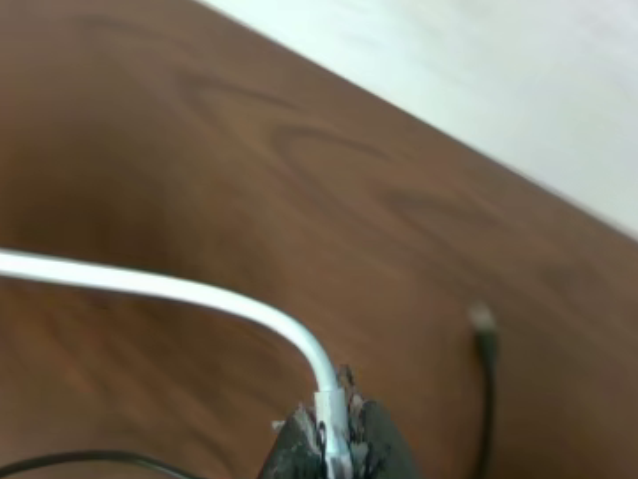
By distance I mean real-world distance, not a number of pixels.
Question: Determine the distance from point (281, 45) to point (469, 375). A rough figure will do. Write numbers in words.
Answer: thirty-five centimetres

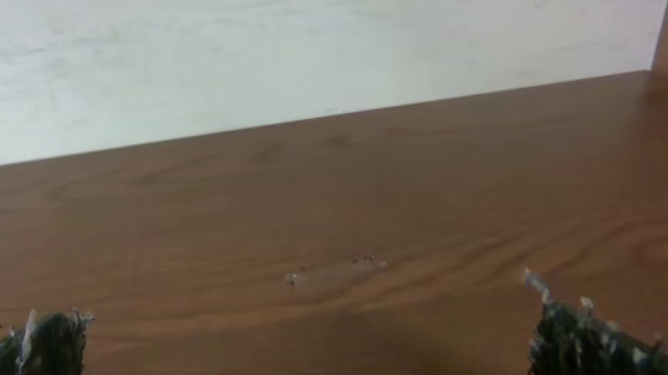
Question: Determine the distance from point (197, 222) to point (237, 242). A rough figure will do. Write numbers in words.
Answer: six centimetres

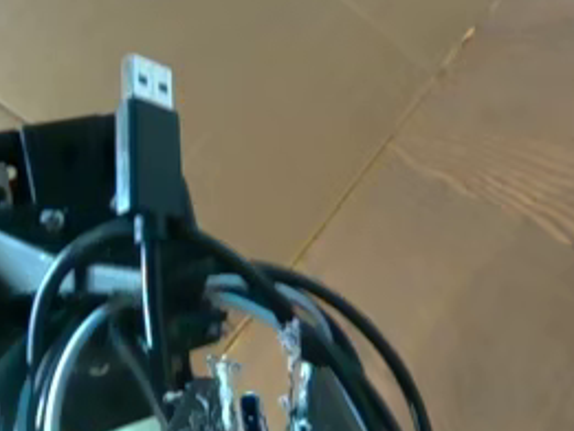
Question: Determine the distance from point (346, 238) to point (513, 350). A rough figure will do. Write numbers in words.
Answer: thirty-nine centimetres

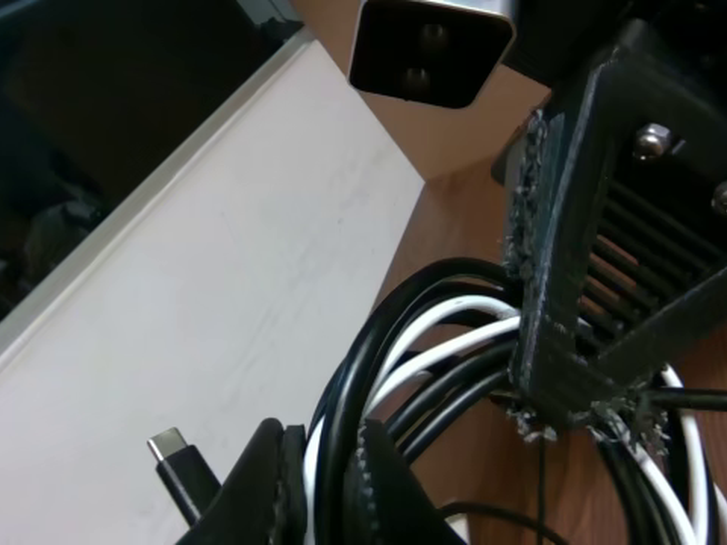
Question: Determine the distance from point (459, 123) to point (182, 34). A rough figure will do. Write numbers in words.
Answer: fifty-two centimetres

